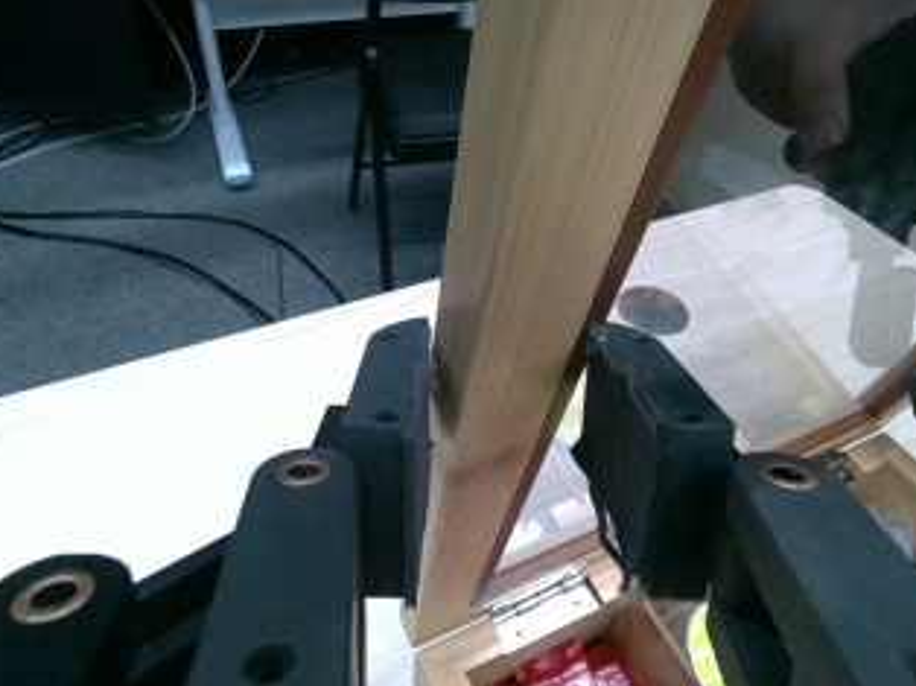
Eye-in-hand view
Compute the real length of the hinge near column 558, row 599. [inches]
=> 1.4 inches or so.
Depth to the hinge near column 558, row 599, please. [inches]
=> That's 8.7 inches.
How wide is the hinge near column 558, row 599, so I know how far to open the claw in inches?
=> My estimate is 0.6 inches.
